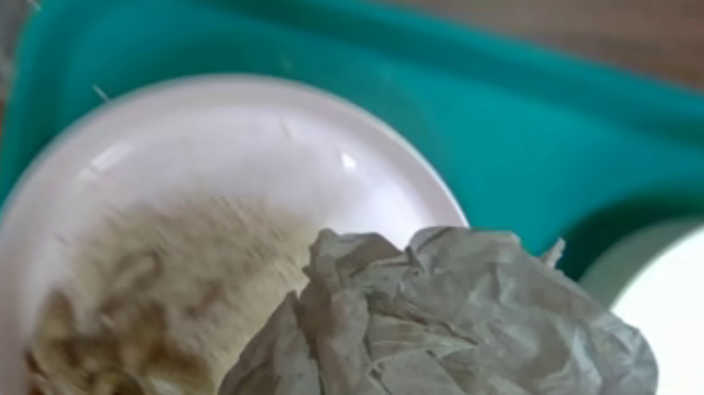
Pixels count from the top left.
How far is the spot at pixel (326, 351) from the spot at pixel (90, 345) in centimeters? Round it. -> 16 centimeters
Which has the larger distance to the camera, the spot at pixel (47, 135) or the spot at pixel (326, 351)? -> the spot at pixel (47, 135)
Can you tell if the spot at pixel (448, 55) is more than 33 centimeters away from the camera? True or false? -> false
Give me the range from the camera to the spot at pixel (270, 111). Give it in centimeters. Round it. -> 21 centimeters
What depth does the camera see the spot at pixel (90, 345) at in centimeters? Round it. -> 22 centimeters
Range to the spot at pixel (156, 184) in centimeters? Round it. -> 22 centimeters
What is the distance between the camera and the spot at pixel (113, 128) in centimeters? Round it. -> 21 centimeters
